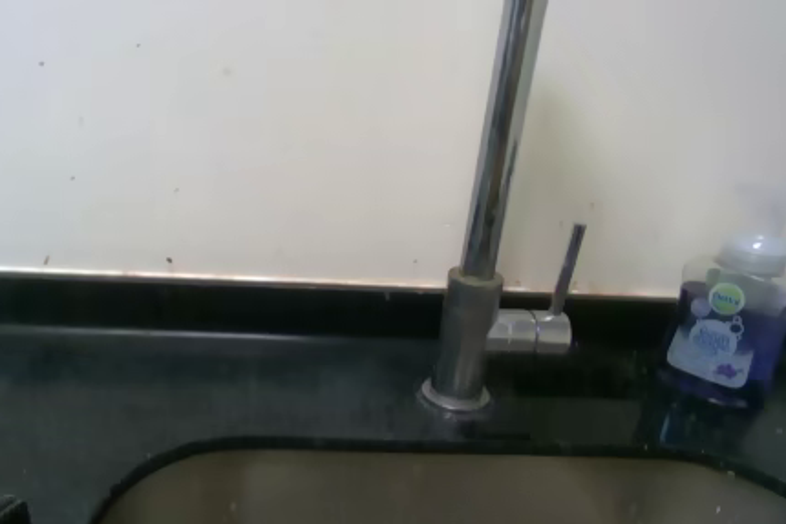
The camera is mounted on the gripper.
Q1. In Hebrew reading order, which of the soap bottle seen at <737, 320> or the faucet seen at <483, 238> would be read last?
A1. The faucet

Q2. Which way, right or left in the image, would the soap bottle seen at <737, 320> be shoved if the faucet seen at <483, 238> were pushed straight into it?
A2. Right

Q3. Turn the image a quarter turn counterclockwise. Which of the faucet seen at <483, 238> or the soap bottle seen at <737, 320> would then be further left?
A3. The faucet

